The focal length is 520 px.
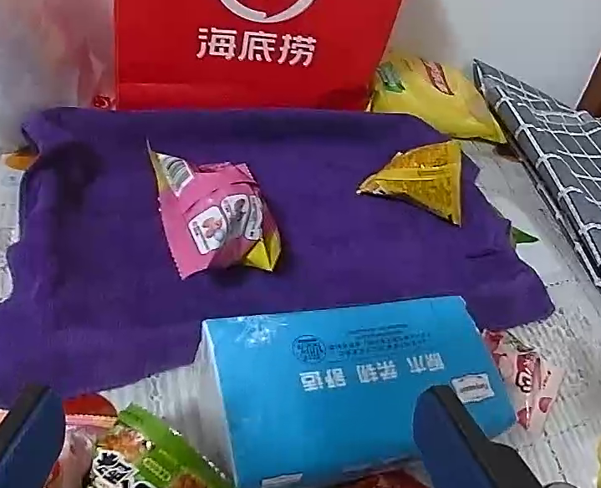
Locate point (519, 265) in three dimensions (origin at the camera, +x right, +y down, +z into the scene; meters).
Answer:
(0.165, 0.015, 0.361)

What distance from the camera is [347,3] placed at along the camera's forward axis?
1.224 ft

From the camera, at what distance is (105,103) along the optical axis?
0.433m

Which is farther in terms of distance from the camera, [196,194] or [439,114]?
[439,114]

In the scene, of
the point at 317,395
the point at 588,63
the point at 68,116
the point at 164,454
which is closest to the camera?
the point at 164,454

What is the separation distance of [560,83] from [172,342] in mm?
681

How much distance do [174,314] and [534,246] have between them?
32.2 cm

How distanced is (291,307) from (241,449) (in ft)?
0.435

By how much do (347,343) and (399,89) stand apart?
31.8cm

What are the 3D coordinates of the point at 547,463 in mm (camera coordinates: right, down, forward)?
(167, 142, 290)

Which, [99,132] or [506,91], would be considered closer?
[99,132]

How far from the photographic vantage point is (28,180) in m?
0.302

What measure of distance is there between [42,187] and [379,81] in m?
0.325

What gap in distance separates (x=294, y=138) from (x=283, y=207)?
0.081m

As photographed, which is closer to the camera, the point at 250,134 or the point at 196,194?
the point at 196,194

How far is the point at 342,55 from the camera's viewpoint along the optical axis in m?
0.407

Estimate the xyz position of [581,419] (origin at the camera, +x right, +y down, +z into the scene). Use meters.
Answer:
(0.208, 0.124, 0.318)

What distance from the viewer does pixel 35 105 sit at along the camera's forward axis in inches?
13.61

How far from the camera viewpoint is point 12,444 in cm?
7.9

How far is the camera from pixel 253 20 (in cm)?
36.9

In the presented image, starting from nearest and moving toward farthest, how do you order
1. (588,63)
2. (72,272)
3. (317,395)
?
(317,395) < (72,272) < (588,63)

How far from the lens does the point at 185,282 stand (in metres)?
0.320

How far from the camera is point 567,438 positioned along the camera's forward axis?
1.005 feet
